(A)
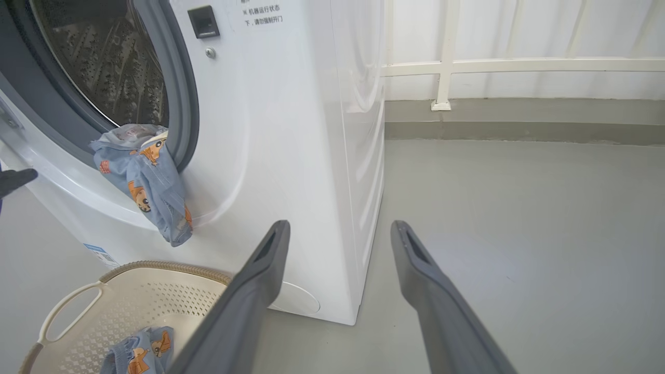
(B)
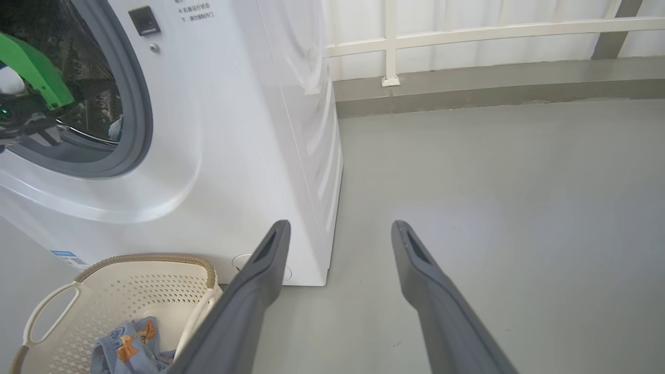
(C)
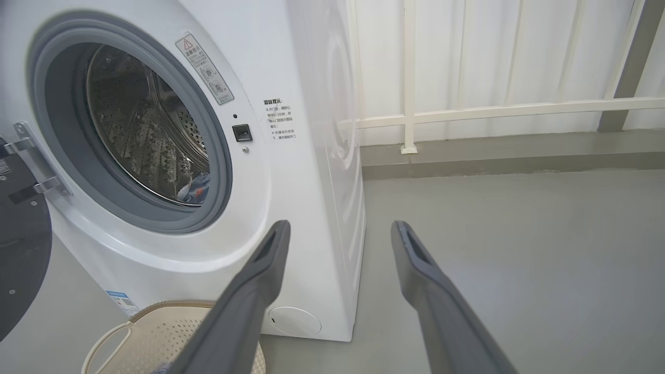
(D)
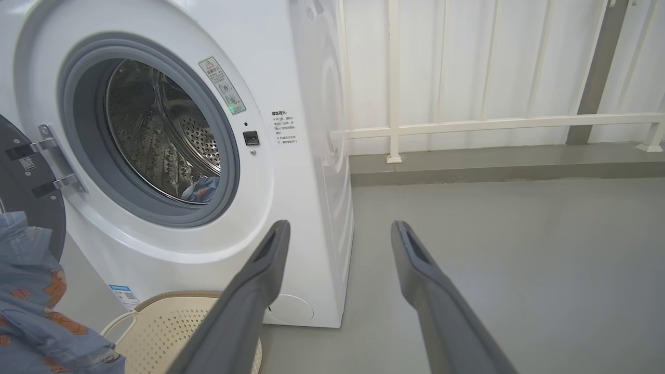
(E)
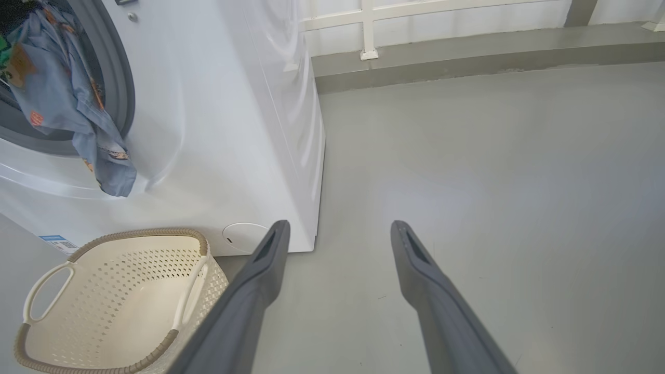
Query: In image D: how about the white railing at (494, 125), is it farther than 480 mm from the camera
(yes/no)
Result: yes
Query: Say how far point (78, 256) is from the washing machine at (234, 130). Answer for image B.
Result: 495 mm
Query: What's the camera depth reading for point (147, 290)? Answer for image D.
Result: 560 mm
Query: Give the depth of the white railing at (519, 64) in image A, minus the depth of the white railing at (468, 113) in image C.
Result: -190 mm
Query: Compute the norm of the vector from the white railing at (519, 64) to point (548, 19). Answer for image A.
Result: 135 mm
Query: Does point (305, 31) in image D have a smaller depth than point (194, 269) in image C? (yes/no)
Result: yes
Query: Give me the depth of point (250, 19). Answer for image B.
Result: 202 mm
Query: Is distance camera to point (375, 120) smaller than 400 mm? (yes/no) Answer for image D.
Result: no
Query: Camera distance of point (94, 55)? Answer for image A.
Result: 387 mm
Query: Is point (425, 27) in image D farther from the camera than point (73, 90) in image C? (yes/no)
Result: yes
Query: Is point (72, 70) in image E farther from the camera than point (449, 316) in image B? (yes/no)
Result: yes
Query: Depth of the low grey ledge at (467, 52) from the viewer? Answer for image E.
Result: 869 mm
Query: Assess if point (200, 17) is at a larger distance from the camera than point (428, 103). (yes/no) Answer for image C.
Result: no
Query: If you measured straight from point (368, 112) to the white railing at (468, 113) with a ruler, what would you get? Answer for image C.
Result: 371 mm
